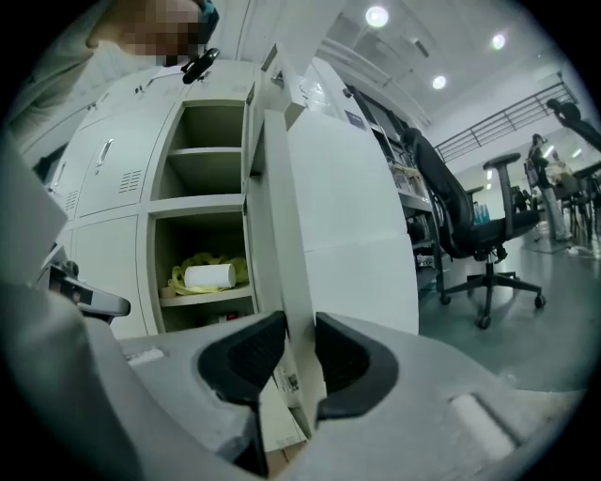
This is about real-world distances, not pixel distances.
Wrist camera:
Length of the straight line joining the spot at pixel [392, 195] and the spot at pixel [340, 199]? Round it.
~11 inches
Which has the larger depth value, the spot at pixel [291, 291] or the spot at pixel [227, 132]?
The spot at pixel [227, 132] is deeper.
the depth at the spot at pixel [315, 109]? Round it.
Looks like 17 inches.
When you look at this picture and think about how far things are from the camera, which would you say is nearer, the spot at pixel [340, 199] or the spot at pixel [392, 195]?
Going with the spot at pixel [340, 199].
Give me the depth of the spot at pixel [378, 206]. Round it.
17 inches or so.
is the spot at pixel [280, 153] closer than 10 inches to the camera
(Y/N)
Y.
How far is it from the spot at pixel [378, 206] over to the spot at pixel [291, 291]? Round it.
Around 18 inches, point to point.
